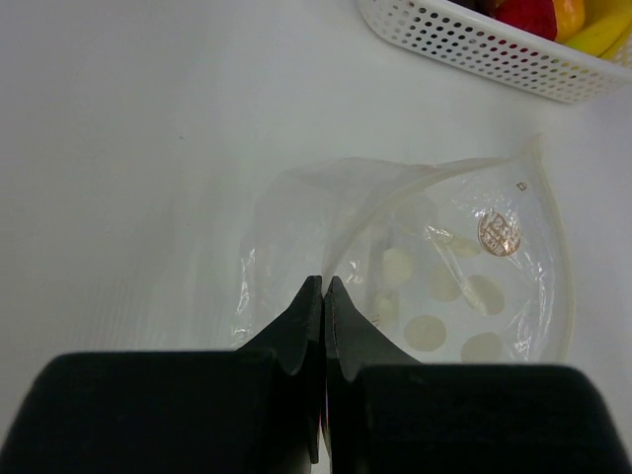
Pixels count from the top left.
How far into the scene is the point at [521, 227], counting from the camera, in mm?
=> Its depth is about 379 mm.
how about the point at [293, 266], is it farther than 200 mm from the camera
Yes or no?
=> Yes
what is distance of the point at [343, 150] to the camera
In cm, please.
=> Close to 35.7 cm.
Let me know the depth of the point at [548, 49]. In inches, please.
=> Somewhere near 13.2 in.
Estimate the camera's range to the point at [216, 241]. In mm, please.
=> Its depth is about 313 mm.
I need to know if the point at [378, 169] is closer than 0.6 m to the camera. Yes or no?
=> Yes
